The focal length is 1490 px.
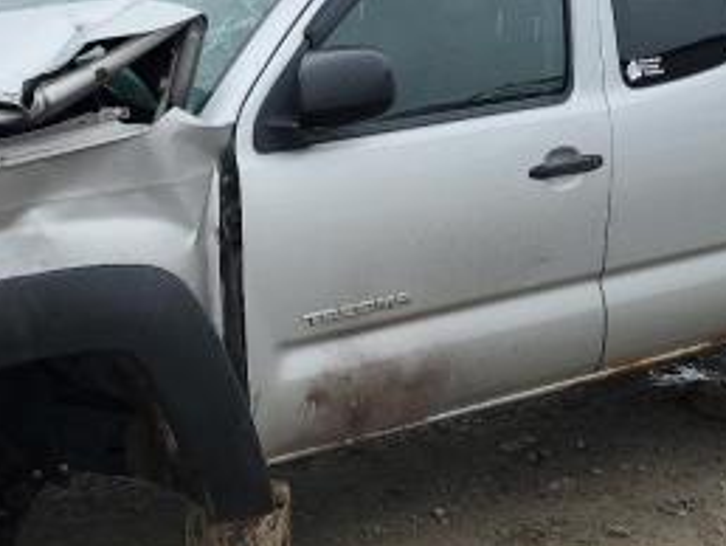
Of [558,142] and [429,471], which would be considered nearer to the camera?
[558,142]

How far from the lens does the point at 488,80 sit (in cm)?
398

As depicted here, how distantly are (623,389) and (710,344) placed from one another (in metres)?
1.33

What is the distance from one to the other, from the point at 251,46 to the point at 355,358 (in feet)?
2.67

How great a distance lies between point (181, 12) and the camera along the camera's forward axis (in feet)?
11.2

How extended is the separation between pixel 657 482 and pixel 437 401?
1461 millimetres

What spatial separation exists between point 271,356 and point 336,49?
763 millimetres

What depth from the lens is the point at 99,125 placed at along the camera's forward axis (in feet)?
10.5

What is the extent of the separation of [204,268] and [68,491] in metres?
1.72

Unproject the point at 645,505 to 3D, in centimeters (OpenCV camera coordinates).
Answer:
(92, 76, 492)

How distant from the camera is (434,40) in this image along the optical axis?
391cm

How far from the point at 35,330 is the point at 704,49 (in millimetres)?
2318

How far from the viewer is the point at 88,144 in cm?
315

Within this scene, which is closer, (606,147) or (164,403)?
(164,403)

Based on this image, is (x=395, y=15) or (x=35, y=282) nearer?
(x=35, y=282)

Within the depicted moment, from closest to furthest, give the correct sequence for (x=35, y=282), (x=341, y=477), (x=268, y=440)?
(x=35, y=282) < (x=268, y=440) < (x=341, y=477)

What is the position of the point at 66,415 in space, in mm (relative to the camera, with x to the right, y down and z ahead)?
(-703, 336, 3507)

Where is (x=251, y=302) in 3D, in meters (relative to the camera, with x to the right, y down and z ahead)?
(-0.26, 0.07, 3.49)

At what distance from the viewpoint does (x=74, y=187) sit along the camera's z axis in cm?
319

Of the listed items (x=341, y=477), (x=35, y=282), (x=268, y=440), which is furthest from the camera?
(x=341, y=477)

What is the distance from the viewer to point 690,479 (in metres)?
5.14

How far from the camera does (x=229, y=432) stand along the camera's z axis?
3.38 meters

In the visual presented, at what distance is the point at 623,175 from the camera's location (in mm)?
4174
